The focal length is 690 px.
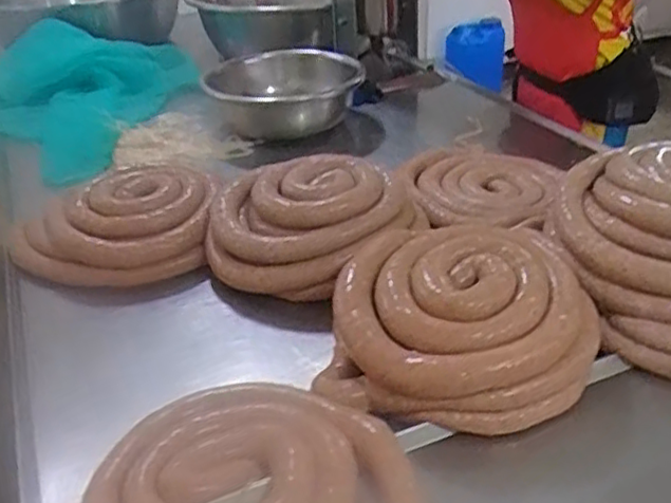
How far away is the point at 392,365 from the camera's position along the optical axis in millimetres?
699

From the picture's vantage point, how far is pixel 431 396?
0.69 metres

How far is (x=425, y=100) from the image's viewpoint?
64.90 inches

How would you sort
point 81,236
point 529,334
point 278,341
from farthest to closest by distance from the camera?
point 81,236
point 278,341
point 529,334

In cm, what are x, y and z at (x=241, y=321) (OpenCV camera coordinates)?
(-12.4, 9.3, 91.5)

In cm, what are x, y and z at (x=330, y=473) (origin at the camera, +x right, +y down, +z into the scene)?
(-0.5, 20.7, 64.3)

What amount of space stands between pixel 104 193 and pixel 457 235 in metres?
0.55

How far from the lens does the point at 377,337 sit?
729 millimetres

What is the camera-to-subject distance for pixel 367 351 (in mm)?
721

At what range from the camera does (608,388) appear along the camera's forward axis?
0.76 metres

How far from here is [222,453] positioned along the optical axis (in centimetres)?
66.7

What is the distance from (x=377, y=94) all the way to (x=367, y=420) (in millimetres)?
1042

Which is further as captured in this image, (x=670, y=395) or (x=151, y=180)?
(x=151, y=180)

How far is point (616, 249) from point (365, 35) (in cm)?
105.8

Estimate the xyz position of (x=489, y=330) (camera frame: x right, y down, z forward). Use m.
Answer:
(0.159, 0.081, 0.713)

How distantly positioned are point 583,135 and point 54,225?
1.02 m

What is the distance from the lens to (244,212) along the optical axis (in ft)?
3.27

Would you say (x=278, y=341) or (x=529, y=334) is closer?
(x=529, y=334)

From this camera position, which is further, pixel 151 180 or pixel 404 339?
pixel 151 180

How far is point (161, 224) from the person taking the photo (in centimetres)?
102.6

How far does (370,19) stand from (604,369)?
3.568ft

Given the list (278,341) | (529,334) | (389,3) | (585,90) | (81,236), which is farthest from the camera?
(389,3)

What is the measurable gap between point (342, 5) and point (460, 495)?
1.31m
